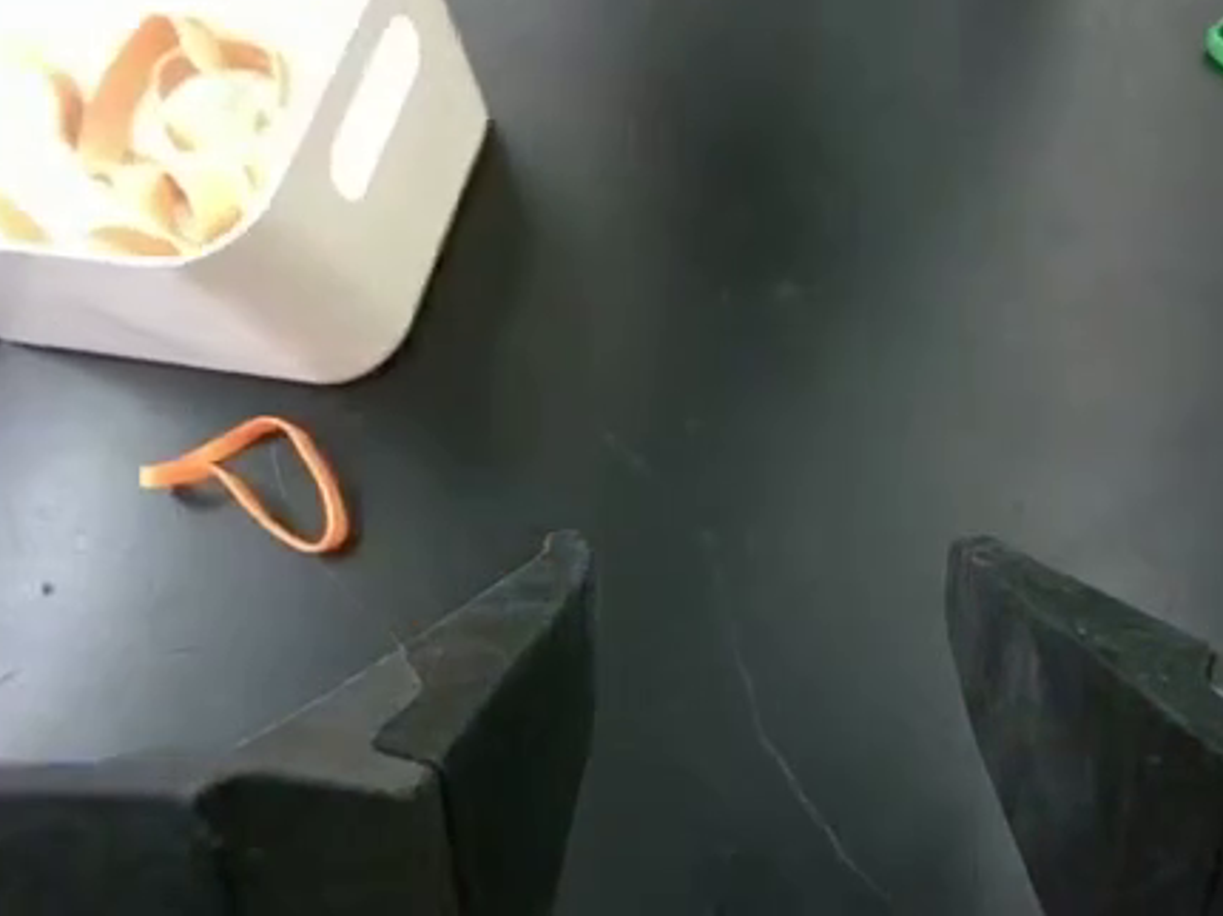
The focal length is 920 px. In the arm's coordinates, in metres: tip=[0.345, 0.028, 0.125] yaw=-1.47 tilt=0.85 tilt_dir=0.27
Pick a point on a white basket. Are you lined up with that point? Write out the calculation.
White basket: pixel (115, 149)
Going straight down, the gripper lands at: (835, 737)
Offset right in the image ≈ -0.246 m
Offset up in the image ≈ 0.207 m
Image right, in the arm's axes = (cos(yaw), sin(yaw)) = (cos(-1.47), sin(-1.47)) = (0.101, -0.995)
Image up, in the arm's axes = (-sin(yaw), cos(yaw)) = (0.995, 0.101)
Move = offset right × image right + offset up × image up = -0.246 × (0.101, -0.995) + 0.207 × (0.995, 0.101) = (0.181, 0.266) m
Goal = tip + move = (0.345, 0.028) + (0.181, 0.266) = (0.526, 0.294) m
Distance to move = √(0.181² + 0.266²) = 0.322 m
Lined up (within 0.02 m)? 0.322 ≥ 0.02, so no
